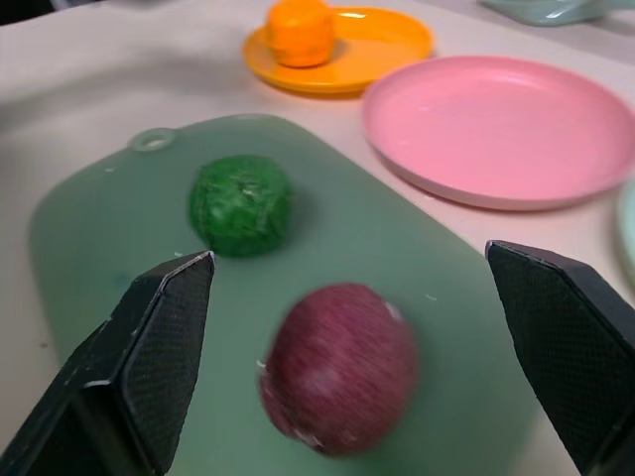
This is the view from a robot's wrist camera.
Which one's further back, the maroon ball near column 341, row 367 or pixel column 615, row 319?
maroon ball near column 341, row 367

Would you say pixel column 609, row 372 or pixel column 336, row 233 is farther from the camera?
pixel column 336, row 233

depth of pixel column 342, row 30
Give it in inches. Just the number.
18

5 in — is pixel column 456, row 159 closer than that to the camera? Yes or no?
No.

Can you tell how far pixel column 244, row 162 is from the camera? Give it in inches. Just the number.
8

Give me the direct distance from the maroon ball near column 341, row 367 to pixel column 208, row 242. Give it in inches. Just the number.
4

